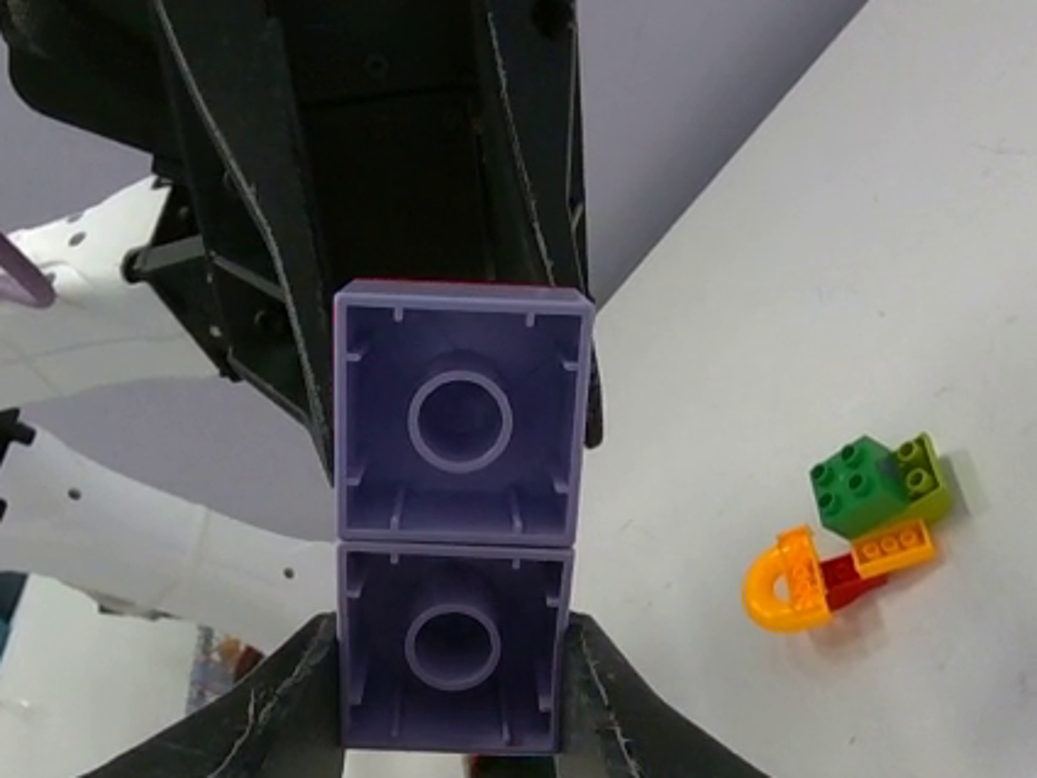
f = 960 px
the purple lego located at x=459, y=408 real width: 3.2 cm
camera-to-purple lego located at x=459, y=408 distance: 13.0 cm
